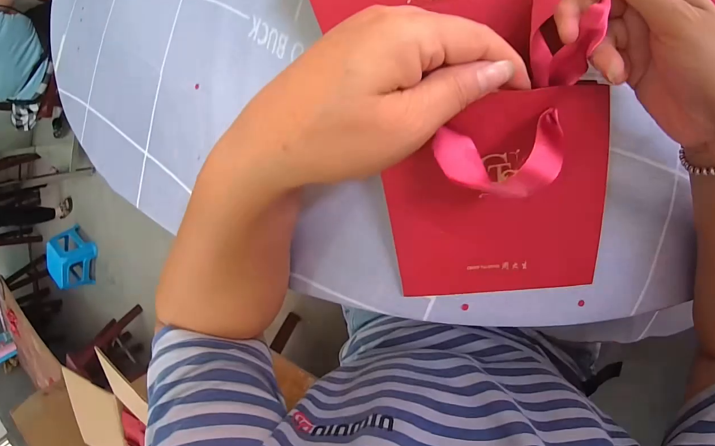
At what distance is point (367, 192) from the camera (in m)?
0.243

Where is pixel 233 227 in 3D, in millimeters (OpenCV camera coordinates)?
(-64, 2, 173)

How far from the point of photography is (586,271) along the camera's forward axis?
0.203 m

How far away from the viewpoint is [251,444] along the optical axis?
17.0cm

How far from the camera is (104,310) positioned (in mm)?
1804

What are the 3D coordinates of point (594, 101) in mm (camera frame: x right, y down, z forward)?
(125, -69, 147)

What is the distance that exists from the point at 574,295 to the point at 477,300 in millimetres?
74

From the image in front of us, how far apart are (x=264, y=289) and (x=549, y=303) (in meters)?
0.204

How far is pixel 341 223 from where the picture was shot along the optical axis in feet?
0.837

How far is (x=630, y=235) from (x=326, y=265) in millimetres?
232

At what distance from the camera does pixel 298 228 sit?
0.881 ft

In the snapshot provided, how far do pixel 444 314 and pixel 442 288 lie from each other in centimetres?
2.7

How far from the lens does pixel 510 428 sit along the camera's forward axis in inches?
7.23

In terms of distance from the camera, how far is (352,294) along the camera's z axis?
0.869ft

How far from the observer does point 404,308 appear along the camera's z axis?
25.2cm

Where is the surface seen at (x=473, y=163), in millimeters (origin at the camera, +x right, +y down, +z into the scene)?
(58, -31, 167)
